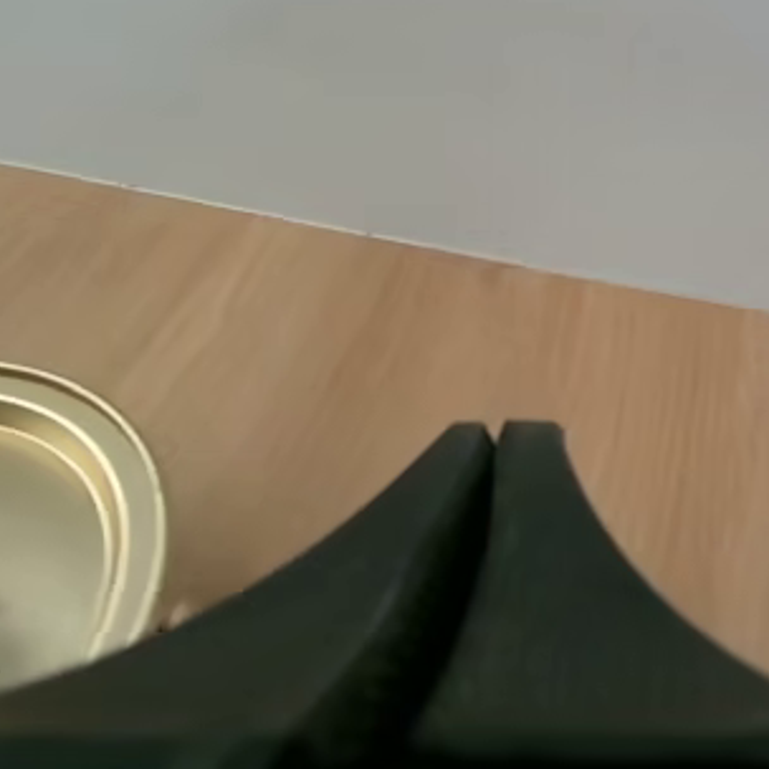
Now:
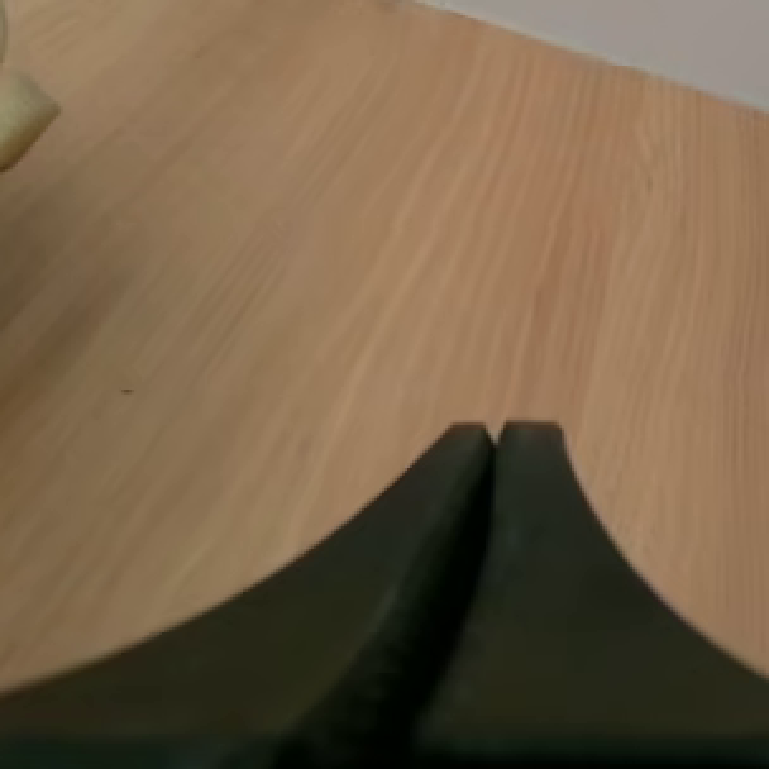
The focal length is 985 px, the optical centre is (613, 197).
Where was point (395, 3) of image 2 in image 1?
[502, 274]
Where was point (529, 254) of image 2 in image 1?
[642, 564]
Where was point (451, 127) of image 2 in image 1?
[561, 419]
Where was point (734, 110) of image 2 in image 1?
out of view
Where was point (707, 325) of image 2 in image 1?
out of view
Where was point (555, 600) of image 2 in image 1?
on the gripper
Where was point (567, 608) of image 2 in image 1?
on the gripper
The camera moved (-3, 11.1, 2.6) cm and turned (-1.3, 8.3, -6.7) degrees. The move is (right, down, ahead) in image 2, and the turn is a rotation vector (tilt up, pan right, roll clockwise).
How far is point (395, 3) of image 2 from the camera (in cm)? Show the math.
In image 1: (502, 274)
Lens distortion: small
Without the rotation = (502, 274) rotated by (1.3, -8.3, 6.7) degrees = (347, 231)
Disparity in y = 231 - 3 = 228 px
Pixels from centre = 231 - 197 = 34 px
Depth = (focal length * move down - pixels from centre * move ahead) / disparity = (985 * 11.1 - 34 * 2.6) / 228 = (10933.5 - 88.4) / 228 = 10845.1 / 228 = 47.6 cm
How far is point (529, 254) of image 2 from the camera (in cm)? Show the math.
In image 1: (642, 564)
Lens distortion: small
Without the rotation = (642, 564) rotated by (1.3, -8.3, 6.7) degrees = (457, 535)
Disparity in y = 535 - 254 = 281 px
Pixels from centre = 535 - 197 = 338 px
Depth = (focal length * move down - pixels from centre * move ahead) / disparity = (985 * 11.1 - 338 * 2.6) / 281 = (10933.5 - 878.8) / 281 = 10054.7 / 281 = 35.8 cm
